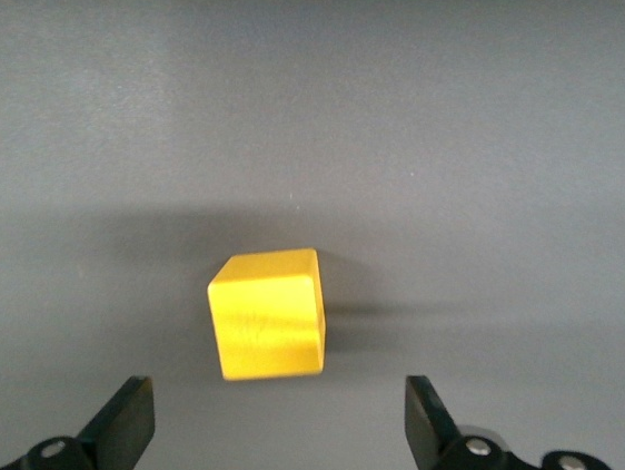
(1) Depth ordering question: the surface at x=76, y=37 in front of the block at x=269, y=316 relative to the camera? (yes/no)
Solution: no
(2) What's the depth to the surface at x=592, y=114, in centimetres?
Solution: 21.5
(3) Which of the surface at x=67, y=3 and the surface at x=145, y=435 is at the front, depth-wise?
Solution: surface at x=145, y=435
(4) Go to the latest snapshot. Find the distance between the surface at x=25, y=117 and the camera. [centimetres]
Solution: 22.4
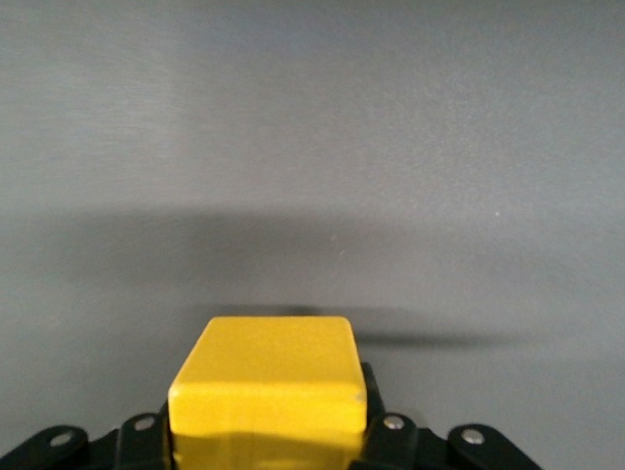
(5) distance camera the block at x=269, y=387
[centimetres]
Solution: 10.5
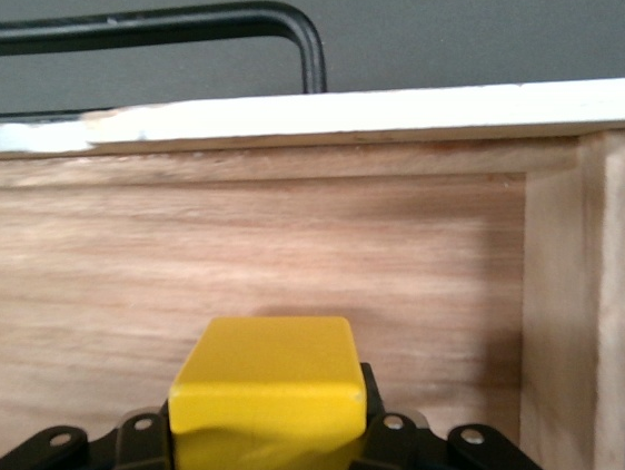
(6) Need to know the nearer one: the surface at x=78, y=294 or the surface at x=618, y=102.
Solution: surface at x=618, y=102
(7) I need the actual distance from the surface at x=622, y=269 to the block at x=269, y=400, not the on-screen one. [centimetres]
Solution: 10.1
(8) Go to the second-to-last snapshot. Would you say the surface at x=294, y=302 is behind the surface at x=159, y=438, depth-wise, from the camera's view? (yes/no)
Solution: yes
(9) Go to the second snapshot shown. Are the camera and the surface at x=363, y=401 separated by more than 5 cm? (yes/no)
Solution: yes
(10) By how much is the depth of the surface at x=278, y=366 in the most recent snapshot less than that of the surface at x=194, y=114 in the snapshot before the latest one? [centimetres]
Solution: 5.5
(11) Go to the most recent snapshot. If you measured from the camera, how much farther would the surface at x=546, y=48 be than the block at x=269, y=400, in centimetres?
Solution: 14.7
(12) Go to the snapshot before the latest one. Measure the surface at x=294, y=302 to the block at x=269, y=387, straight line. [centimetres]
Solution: 7.5
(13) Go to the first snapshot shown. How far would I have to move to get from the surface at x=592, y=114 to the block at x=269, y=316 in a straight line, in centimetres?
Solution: 18.5
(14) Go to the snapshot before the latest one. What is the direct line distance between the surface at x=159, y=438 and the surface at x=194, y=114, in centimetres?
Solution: 11.6
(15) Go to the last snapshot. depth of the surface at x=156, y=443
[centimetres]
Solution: 10.5
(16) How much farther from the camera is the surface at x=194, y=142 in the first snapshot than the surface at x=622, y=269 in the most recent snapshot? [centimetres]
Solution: 10.4
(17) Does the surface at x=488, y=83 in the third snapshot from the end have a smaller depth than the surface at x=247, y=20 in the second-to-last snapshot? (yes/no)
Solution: no
